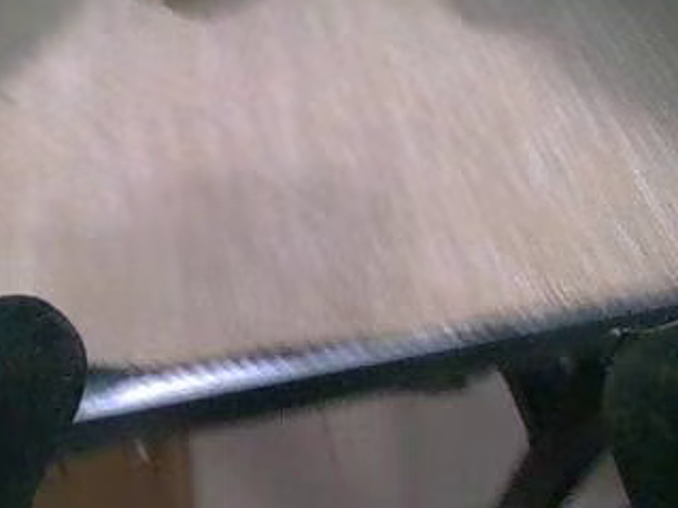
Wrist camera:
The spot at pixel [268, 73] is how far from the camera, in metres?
Roughly 0.19 metres.
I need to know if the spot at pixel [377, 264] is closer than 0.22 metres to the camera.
Yes.
